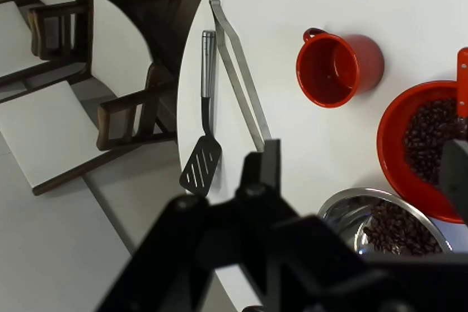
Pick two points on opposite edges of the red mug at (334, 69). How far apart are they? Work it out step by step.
True span ≈ 11.2 cm
Edge pixels: (296, 64), (381, 76)
Span in pixels = √((381 − 296)² + (76 − 64)²) = 86 px
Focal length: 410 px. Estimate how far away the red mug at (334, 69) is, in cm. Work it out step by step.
Distance from the camera = focal length × true span / span in pixels = 410 × 11.2 / 86 = 53.4 cm
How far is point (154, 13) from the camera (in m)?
2.261
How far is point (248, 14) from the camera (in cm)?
68.5
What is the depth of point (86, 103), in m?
1.859
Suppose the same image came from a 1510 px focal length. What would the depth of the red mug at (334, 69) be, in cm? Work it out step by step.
Distance from the camera = focal length × true span / span in pixels = 1510 × 11.2 / 86 = 196.7 cm
